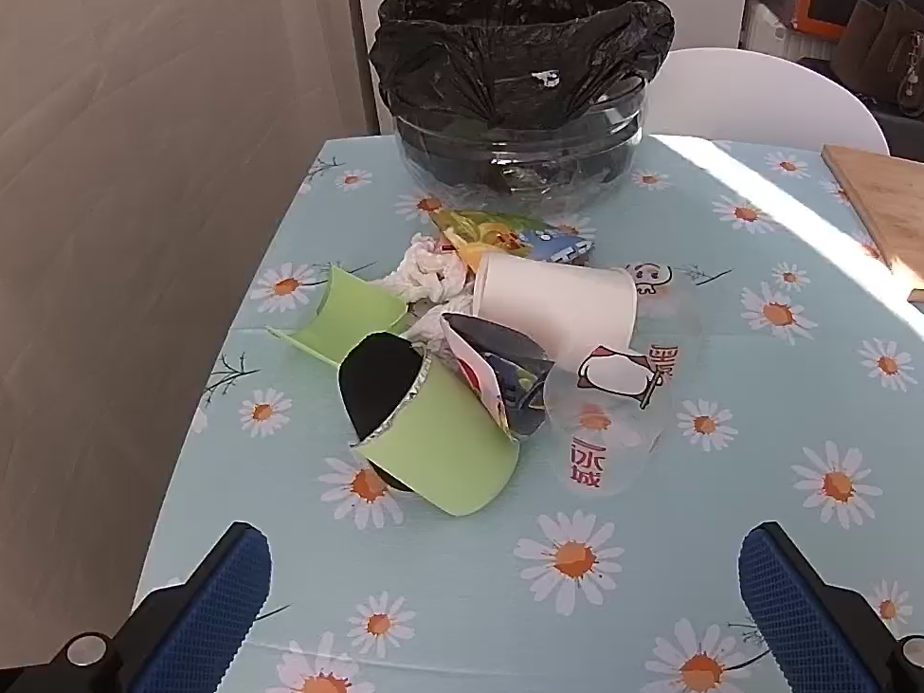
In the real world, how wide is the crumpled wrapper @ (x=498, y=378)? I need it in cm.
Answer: ~4.1 cm
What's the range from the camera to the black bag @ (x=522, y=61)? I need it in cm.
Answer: ~37.7 cm
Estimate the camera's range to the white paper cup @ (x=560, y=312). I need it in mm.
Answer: ~345 mm
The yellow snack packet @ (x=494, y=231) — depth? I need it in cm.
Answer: ~42.5 cm
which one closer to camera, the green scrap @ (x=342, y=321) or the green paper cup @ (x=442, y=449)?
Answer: The green paper cup
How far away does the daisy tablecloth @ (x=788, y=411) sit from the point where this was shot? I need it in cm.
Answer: ~37.7 cm
